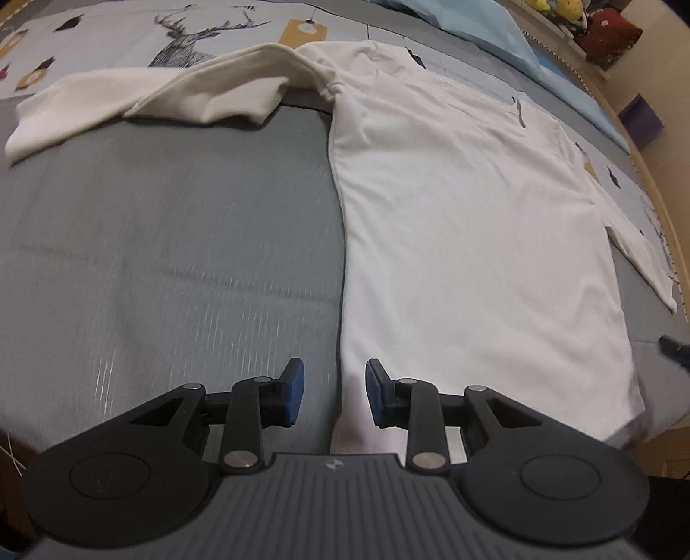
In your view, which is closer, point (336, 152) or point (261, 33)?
point (336, 152)

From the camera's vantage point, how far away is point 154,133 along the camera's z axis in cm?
22.8

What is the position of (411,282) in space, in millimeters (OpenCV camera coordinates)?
(56, -6, 241)

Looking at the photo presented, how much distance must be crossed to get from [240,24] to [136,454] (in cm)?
50.2

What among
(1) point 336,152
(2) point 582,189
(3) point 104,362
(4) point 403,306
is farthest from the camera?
(2) point 582,189

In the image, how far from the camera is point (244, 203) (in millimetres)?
229

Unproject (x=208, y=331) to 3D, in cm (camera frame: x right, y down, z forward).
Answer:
(-8.1, 2.6, 19.0)

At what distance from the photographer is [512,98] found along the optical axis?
46.9 centimetres

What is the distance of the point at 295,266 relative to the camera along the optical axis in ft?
0.732

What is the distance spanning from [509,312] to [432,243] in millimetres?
96

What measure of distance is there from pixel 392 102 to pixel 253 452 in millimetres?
359

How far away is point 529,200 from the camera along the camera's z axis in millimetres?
333

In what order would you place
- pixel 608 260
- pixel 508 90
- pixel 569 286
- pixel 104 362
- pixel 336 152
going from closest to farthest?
pixel 104 362 < pixel 336 152 < pixel 569 286 < pixel 608 260 < pixel 508 90

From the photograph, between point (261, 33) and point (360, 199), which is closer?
point (360, 199)

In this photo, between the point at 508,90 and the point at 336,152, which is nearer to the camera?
the point at 336,152

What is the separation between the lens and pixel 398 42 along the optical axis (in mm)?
419

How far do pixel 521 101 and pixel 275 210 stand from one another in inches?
21.11

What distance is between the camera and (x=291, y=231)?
0.232 meters

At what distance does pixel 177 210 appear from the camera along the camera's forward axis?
212 mm

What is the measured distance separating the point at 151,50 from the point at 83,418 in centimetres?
40.6

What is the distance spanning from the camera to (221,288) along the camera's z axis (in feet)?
0.665

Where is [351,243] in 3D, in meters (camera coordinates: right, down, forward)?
(0.011, -0.034, 0.238)

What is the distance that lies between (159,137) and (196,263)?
13.3 centimetres
